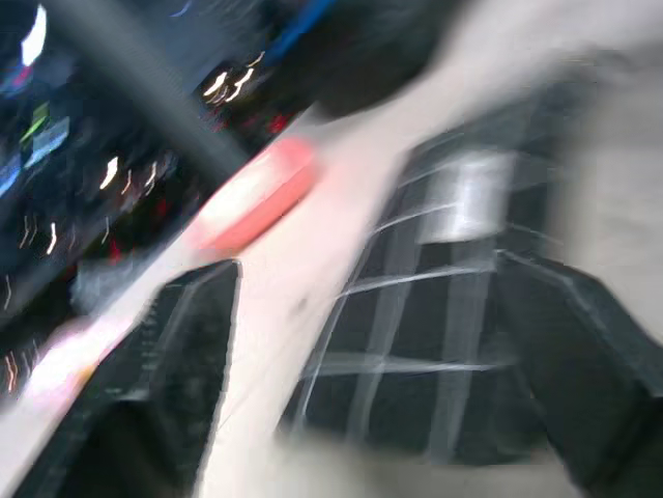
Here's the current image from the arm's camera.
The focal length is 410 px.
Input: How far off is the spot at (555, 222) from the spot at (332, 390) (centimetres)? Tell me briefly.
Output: The estimated distance from the spot at (555, 222) to the spot at (332, 390) is 11.6 centimetres.
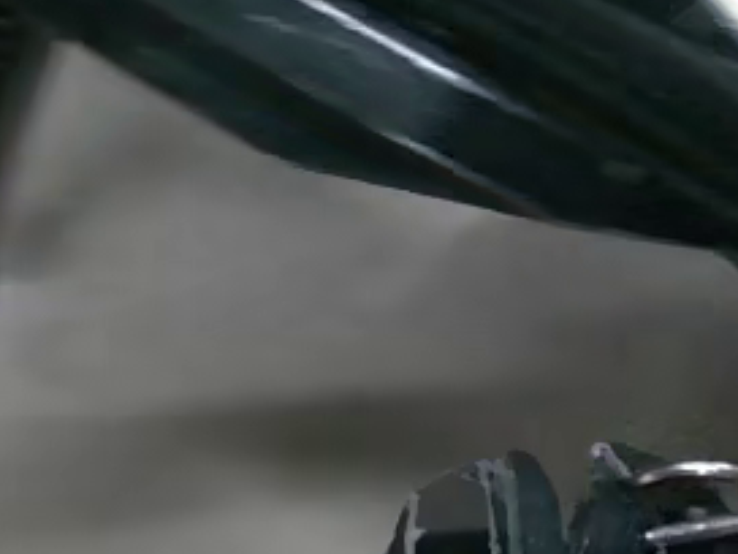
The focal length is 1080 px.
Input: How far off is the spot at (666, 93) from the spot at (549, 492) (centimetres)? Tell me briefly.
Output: The estimated distance from the spot at (666, 93) to the spot at (549, 492) is 3.6 centimetres.
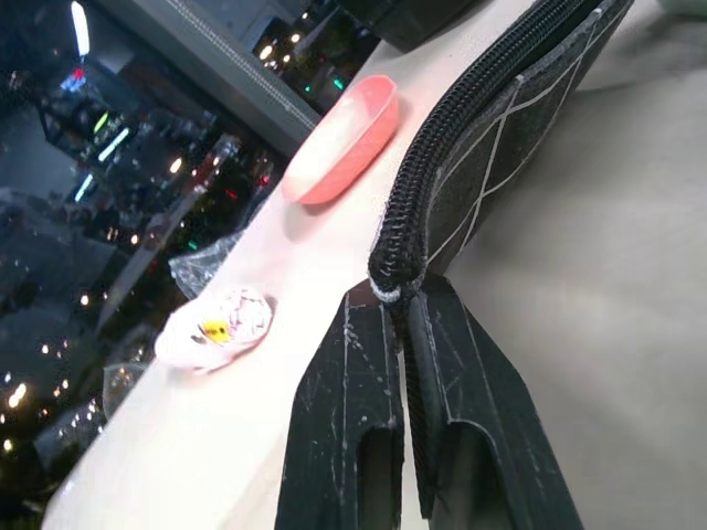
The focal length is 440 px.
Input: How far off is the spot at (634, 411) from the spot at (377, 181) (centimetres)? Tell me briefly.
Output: The estimated distance from the spot at (634, 411) to the spot at (377, 181) is 28.2 centimetres.
